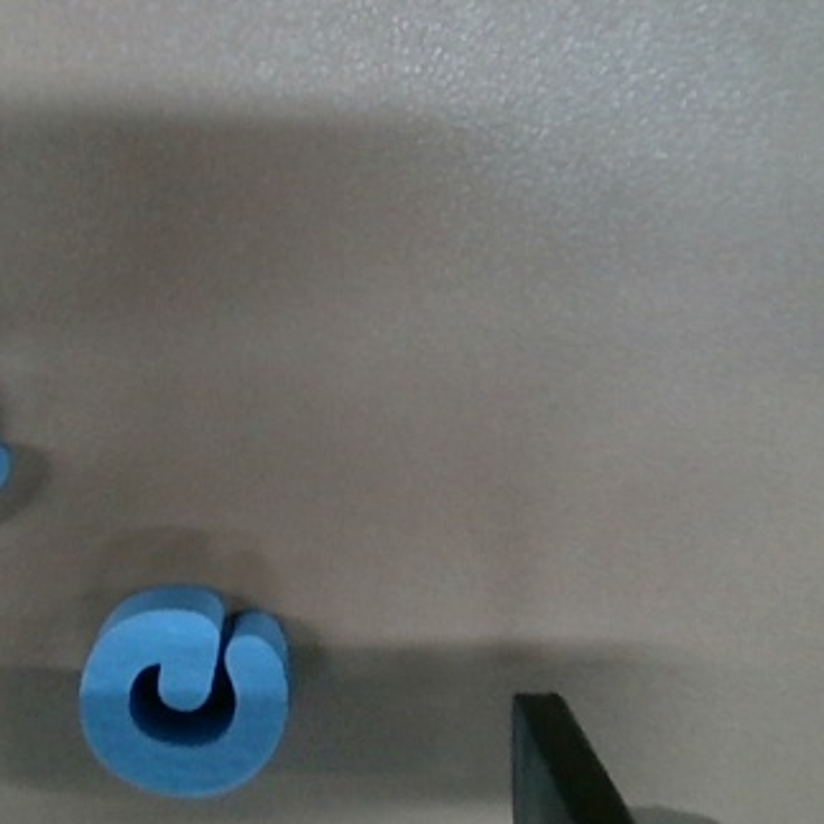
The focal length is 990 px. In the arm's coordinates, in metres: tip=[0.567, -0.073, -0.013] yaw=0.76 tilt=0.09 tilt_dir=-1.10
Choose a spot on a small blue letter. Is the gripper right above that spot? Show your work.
Small blue letter: at (184, 692)
Going straight down, the gripper lands at: (223, 712)
Offset right in the image ≈ -0.004 m
Offset up in the image ≈ 0.012 m
Image right, in the arm's axes = (cos(yaw), sin(yaw)) = (cos(0.76), sin(0.76)) = (0.725, 0.689)
Image up, in the arm's axes = (-sin(yaw), cos(yaw)) = (-0.689, 0.725)
Move = offset right × image right + offset up × image up = -0.004 × (0.725, 0.689) + 0.012 × (-0.689, 0.725) = (-0.011, 0.006) m
Target = tip + move = (0.567, -0.073) + (-0.011, 0.006) = (0.556, -0.067) m
Distance to move = √((-0.011)² + 0.006²) = 0.013 m
Lined up (within 0.02 m)? 0.013 < 0.02, so yes
